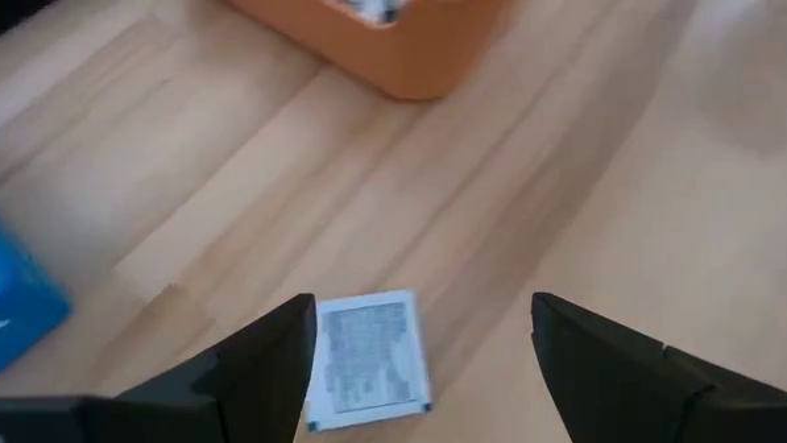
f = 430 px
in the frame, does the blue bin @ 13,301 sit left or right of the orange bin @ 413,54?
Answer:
left
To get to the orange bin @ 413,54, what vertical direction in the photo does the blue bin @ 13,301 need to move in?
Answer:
up
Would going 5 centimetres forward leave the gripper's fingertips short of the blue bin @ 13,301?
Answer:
no
